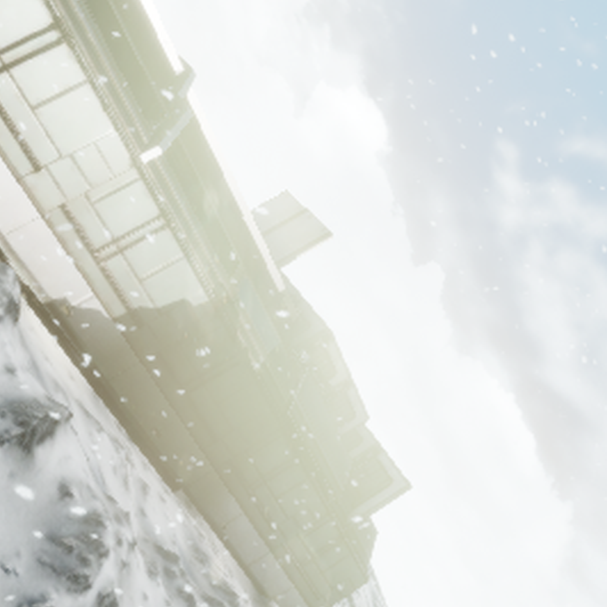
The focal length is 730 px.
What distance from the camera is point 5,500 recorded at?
8659 mm

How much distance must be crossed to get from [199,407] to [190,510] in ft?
11.5

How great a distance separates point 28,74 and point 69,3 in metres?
1.30

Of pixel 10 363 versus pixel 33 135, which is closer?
pixel 10 363

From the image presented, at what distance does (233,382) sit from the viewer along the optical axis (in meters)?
15.6

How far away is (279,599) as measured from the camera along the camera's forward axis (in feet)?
65.3

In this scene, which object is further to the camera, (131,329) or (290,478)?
(290,478)

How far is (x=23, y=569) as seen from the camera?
8.40 meters

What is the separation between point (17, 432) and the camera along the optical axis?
29.8 ft

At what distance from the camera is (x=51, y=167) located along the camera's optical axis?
465 inches

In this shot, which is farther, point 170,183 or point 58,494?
point 170,183

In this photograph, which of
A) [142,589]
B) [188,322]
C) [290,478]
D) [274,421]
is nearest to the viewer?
[142,589]

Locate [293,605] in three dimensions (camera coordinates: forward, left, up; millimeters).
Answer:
(20316, 305, -8239)

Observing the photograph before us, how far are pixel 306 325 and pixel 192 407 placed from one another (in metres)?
4.70

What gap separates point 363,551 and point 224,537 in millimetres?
5242

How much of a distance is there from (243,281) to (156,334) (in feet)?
7.71

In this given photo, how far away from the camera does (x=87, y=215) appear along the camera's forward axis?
12464 millimetres

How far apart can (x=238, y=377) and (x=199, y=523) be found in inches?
176

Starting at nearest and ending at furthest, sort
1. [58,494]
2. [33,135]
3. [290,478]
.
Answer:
[58,494]
[33,135]
[290,478]

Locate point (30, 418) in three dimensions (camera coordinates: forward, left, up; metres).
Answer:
(9.32, 3.45, -1.44)

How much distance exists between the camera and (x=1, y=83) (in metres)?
10.9

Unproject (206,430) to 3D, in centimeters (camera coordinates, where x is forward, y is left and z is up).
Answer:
(1592, 212, -271)

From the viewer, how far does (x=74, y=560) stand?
9081 millimetres
